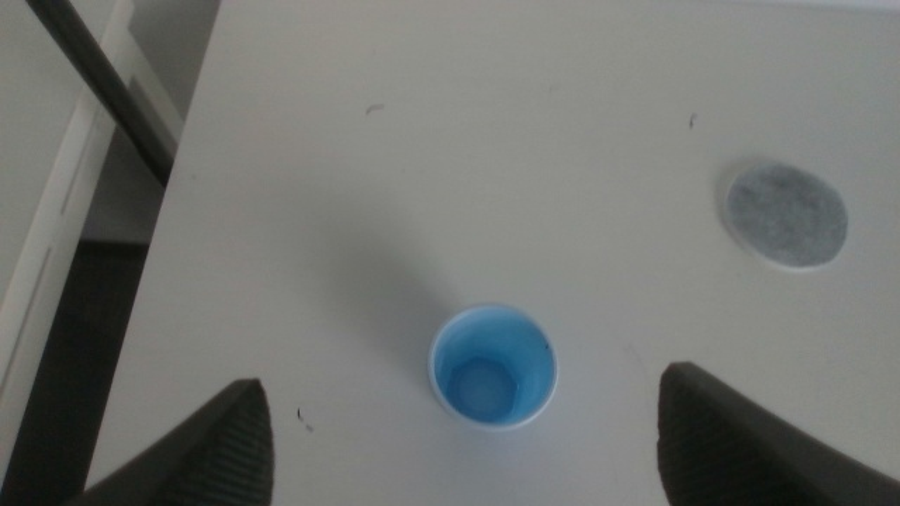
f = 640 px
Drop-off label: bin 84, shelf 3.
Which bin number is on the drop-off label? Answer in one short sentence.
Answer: The label says bin 84.
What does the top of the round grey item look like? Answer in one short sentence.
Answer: It has a mottled grey surface.
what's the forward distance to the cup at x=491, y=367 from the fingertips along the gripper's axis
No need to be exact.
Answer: 26cm
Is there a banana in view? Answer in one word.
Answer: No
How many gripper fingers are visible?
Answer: Two gripper fingers.
